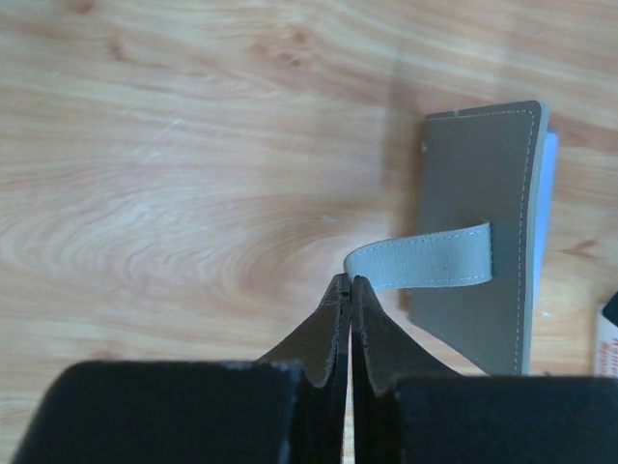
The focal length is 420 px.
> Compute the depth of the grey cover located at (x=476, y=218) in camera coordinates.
0.154 meters or so.
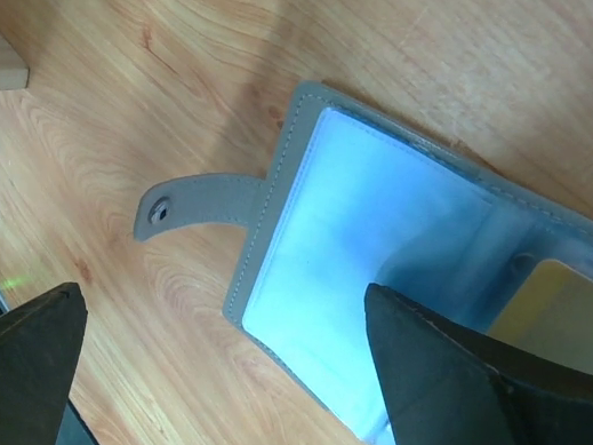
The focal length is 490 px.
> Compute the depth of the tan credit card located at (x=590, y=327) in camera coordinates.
0.119 meters or so.
